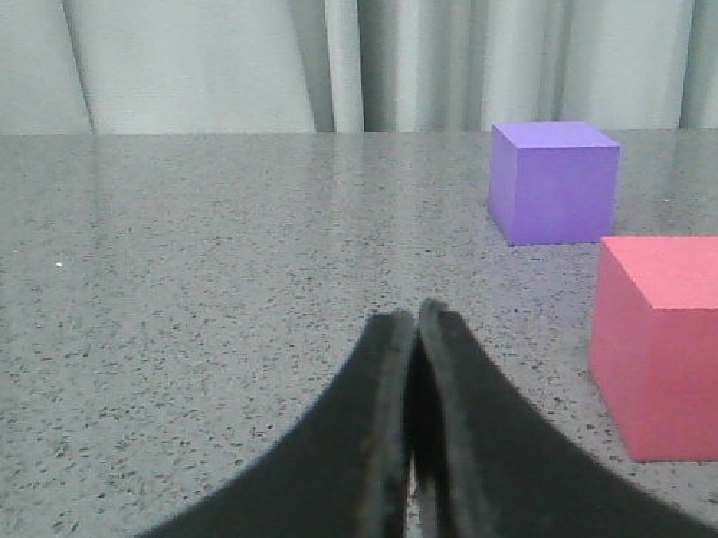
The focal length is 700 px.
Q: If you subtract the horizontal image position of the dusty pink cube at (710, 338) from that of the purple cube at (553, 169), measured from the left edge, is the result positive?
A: no
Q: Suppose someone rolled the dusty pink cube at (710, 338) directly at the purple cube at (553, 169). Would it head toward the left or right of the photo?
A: left
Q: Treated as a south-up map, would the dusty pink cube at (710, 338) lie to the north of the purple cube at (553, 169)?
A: yes
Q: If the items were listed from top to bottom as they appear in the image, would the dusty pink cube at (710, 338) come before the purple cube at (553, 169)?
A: no
